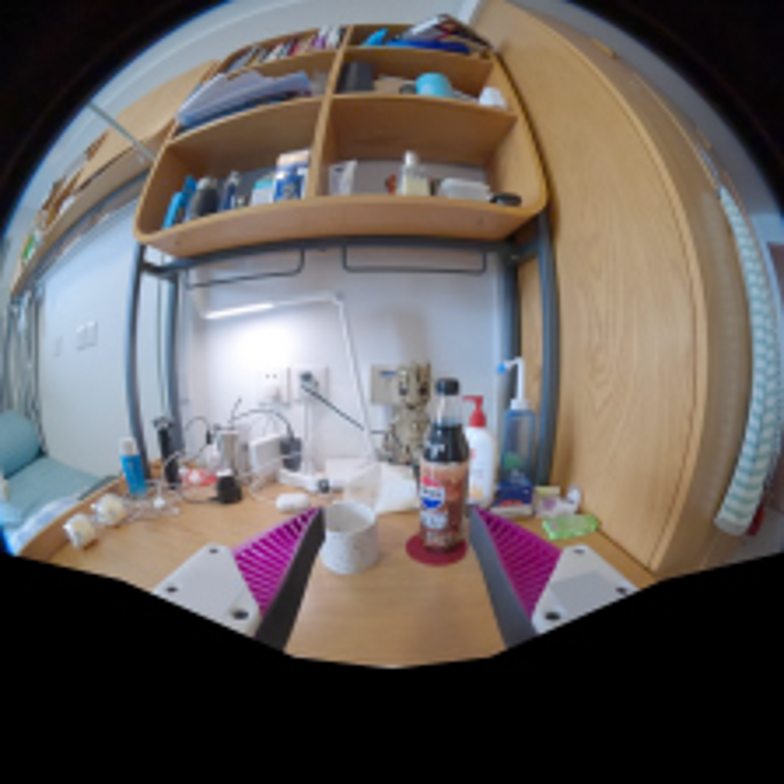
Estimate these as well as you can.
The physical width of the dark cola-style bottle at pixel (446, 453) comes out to 5.7 centimeters.
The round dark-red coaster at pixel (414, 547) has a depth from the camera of 39.6 centimeters.
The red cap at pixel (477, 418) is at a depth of 50.1 centimeters.
